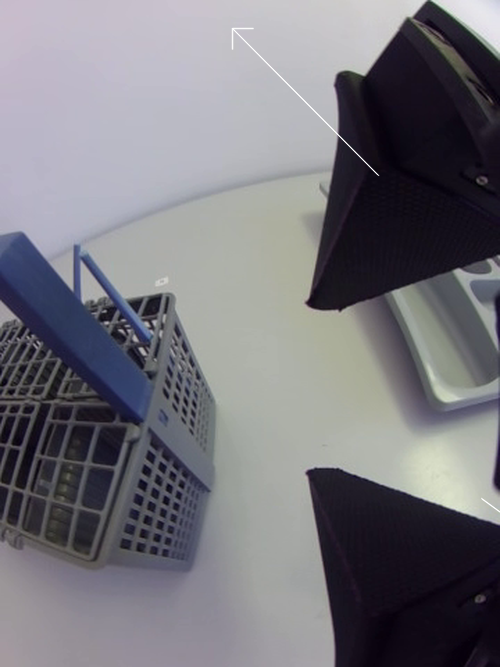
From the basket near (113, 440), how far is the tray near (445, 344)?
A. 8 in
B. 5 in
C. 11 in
C

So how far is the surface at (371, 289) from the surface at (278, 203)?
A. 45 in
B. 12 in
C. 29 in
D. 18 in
D

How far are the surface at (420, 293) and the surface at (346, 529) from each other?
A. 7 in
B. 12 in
B

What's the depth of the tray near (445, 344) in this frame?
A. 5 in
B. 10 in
B

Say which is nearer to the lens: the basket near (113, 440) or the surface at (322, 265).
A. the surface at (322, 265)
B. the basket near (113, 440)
A

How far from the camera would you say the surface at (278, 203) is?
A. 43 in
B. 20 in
B

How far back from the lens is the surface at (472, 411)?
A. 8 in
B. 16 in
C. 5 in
A

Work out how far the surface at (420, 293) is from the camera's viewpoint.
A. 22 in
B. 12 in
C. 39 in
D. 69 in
B

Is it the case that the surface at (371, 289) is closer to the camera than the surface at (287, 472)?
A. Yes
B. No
A

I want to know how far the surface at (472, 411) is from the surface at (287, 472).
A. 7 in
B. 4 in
A

